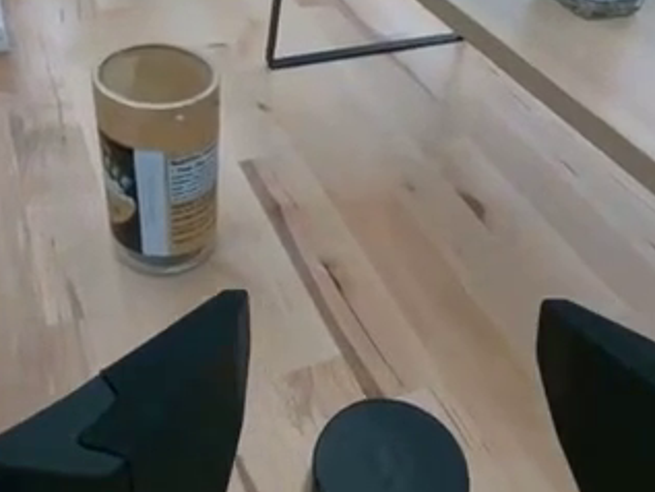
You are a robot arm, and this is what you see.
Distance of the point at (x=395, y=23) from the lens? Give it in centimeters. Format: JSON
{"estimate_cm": 61.9}
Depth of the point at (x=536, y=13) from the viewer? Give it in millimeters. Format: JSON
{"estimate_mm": 328}
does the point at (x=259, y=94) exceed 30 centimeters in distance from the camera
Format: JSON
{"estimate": true}
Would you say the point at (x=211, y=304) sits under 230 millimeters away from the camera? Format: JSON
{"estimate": true}
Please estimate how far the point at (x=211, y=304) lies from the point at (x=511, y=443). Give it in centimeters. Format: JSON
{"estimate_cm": 26.3}
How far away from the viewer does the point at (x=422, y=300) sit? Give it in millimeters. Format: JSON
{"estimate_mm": 383}
